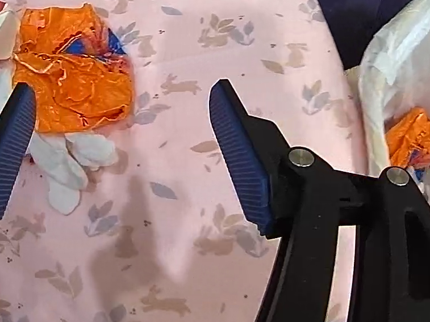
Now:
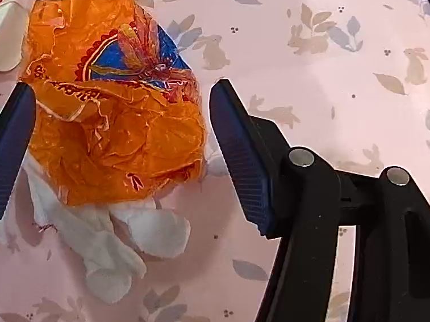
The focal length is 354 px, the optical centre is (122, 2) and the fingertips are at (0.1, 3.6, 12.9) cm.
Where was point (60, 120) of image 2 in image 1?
[36, 74]
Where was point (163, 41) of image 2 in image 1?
[111, 38]
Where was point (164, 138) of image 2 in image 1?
[104, 94]
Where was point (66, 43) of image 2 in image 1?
[45, 38]
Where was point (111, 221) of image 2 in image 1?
[66, 144]
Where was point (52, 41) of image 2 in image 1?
[36, 35]
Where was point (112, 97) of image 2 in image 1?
[69, 62]
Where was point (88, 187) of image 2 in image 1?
[52, 121]
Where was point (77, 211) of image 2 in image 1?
[44, 137]
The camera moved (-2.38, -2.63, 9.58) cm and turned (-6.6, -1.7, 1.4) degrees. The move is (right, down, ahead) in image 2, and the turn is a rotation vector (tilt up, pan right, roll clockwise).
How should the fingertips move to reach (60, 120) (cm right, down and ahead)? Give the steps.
Match in image 1: (36, 74)
Lens distortion: small
With the camera's turn undone = (36, 74) rotated by (6.6, 1.7, -1.4) degrees = (50, 34)
Shift in y = 34 - 120 = -86 px
Pixels from centre = 34 - 2 = 32 px
Depth = (focal length * move down - pixels from centre * move ahead) / shift = (354 * (-2.63) - 32 * 9.58) / (-86) = (-931.02 - 306.56) / (-86) = -1237.58 / (-86) = 14.4 cm
Right of the camera ~ -2.7 cm
Down from the camera ~ 5.1 cm
Offset = (right, down, depth) - fingertips = (-2.7, 5.1, 14.4) - (0.1, 3.6, 12.9) = (-2.8, 1.5, 1.5) cm
Between the fingers? maybe
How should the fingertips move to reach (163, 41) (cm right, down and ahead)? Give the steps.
Match in image 1: (111, 38)
Lens distortion: small
With the camera's turn undone = (111, 38) rotated by (6.6, 1.7, -1.4) degrees = (122, -3)
Shift in y = -3 - 41 = -44 px
Pixels from centre = -3 - 2 = -5 px
Depth = (focal length * move down - pixels from centre * move ahead) / shift = (354 * (-2.63) - (-5) * 9.58) / (-44) = (-931.02 - (-47.9)) / (-44) = -883.12 / (-44) = 20.1 cm
Right of the camera = (x - centre x) * depth / focal length = (163 - 122) * 20.1 / 354 = 2.3 cm
Down from the camera = (y - centre y) * depth / focal length = (41 - 2) * 20.1 / 354 = 2.2 cm
Offset = (right, down, depth) - fingertips = (2.3, 2.2, 20.1) - (0.1, 3.6, 12.9) = (2.2, -1.4, 7.2) cm
Between the fingers? no
